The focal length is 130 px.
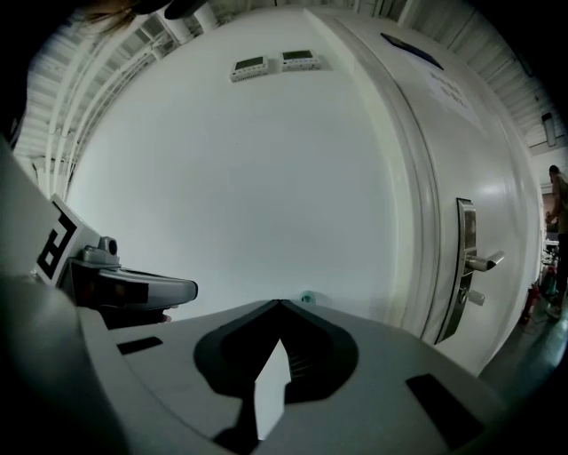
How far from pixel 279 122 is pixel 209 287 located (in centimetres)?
30.1

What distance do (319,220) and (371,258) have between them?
98 millimetres

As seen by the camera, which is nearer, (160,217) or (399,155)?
(399,155)

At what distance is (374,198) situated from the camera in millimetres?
176

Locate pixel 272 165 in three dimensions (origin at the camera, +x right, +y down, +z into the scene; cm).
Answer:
(-1.7, -9.5, 18.9)

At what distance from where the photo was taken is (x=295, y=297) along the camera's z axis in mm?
189

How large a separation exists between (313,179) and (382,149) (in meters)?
0.13

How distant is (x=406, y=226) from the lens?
15.5 centimetres

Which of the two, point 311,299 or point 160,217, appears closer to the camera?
point 311,299

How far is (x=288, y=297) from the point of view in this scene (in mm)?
190

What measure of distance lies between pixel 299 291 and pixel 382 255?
13.7 centimetres

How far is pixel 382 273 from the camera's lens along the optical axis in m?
0.18

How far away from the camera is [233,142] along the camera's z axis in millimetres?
195

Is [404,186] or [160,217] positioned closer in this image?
[404,186]

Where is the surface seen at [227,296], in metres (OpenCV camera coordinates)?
(-0.093, 0.111, 0.199)

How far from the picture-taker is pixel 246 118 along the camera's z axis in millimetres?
192

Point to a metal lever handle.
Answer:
(470, 262)

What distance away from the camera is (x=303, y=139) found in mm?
184
